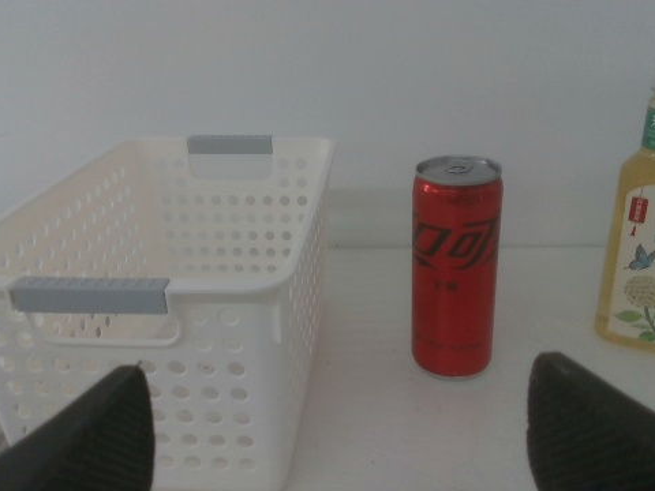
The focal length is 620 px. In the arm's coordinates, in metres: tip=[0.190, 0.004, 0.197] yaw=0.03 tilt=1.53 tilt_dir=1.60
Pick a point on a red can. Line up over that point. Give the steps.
Red can: pixel (459, 183)
Where the gripper would land: below the image
Error right in the image ~ 0.076 m
Error up in the image ~ 0.245 m
Image right, in the arm's axes = (cos(yaw), sin(yaw)) = (cos(0.03), sin(0.03)) = (1.000, 0.030)
Image up, in the arm's axes = (-sin(yaw), cos(yaw)) = (-0.030, 1.000)
Move = error right * image right + error up * image up = 0.076 * (1.000, 0.030) + 0.245 * (-0.030, 1.000) = (0.069, 0.247) m
Goal = tip + move = (0.190, 0.004) + (0.069, 0.247) = (0.259, 0.251) m
Length of the move = sqrt(0.069**2 + 0.247**2) = 0.256 m
Lined up to begin with (within 0.02 m)? 0.256 >= 0.02, so no
